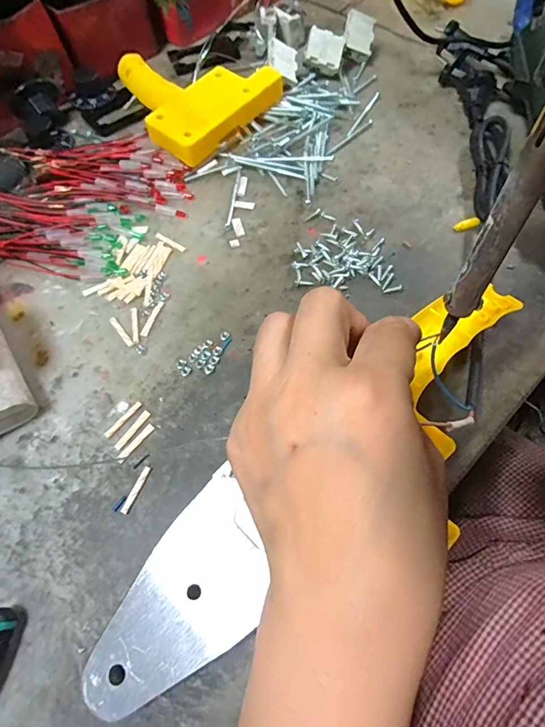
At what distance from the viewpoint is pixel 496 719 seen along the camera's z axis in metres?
0.268

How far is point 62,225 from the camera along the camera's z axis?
0.347 meters

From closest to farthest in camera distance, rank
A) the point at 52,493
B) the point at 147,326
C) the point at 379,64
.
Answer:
the point at 52,493
the point at 147,326
the point at 379,64

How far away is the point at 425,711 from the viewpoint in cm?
30.4

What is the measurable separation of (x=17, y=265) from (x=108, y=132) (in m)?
0.175

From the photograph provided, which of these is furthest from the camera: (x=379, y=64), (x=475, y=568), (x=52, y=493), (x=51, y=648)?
(x=379, y=64)

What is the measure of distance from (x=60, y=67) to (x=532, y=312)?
49.2 centimetres

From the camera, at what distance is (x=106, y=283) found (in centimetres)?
32.8

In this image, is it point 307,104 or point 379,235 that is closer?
point 379,235

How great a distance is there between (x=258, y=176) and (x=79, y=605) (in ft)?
1.148

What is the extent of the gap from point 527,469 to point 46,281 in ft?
1.604

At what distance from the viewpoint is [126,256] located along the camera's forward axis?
1.123ft

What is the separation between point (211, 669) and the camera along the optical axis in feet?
0.706

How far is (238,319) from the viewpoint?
31.2cm

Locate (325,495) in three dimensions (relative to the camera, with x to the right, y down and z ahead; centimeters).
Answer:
(1.6, 4.0, 12.7)

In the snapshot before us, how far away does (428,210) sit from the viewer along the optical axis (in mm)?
353

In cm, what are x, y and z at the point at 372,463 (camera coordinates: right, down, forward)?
(2.9, 2.9, 12.1)

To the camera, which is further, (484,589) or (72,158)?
(72,158)

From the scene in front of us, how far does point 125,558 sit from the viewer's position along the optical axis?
240 mm

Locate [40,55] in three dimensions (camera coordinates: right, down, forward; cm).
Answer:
(-22.4, -29.7, 40.2)

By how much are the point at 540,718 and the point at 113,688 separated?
0.251m

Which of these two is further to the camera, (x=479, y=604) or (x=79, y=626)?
(x=479, y=604)

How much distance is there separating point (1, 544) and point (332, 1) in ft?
2.196
